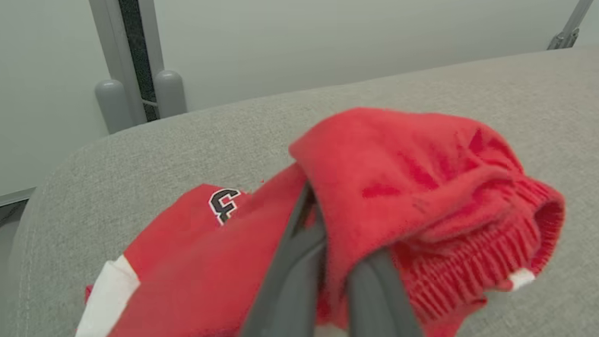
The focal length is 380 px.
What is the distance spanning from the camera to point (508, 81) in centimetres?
39.0

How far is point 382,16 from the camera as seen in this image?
0.662 metres

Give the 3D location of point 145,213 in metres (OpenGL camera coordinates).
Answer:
(-0.095, -0.028, -0.238)

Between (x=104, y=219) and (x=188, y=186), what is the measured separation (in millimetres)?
53

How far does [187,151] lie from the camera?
28.3cm

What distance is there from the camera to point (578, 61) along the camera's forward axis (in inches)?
17.86

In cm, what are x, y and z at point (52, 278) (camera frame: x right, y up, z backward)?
(-13.8, -6.1, -21.7)

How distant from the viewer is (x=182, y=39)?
0.548 metres

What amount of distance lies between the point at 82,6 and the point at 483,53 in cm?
82.6

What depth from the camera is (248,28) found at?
576 millimetres

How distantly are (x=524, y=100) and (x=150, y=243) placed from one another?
0.362 m

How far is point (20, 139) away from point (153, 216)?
434 mm

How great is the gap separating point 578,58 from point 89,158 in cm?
58.4

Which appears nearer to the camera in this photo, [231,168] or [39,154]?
[231,168]

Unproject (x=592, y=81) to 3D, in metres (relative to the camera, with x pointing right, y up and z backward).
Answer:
(0.350, 0.105, -0.404)

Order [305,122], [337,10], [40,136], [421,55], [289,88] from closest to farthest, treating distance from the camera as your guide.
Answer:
1. [305,122]
2. [40,136]
3. [337,10]
4. [289,88]
5. [421,55]

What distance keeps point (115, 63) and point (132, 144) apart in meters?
0.295

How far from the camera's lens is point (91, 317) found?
0.566ft

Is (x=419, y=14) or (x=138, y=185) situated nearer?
(x=138, y=185)

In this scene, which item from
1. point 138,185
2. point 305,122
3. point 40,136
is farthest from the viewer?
point 40,136

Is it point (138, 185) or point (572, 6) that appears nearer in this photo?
point (138, 185)

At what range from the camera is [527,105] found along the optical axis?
13.64 inches

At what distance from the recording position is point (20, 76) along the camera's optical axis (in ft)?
1.599
